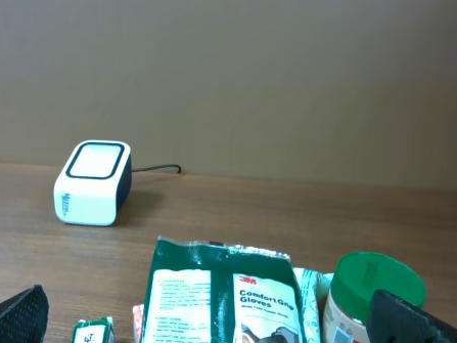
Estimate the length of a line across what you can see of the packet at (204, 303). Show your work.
True span ~ 13.6 cm
Edges: (145, 303), (302, 303)
Span in the image = 302 - 145 = 157 px
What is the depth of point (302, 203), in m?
0.54
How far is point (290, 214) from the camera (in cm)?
50.8
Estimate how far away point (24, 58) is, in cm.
58.3
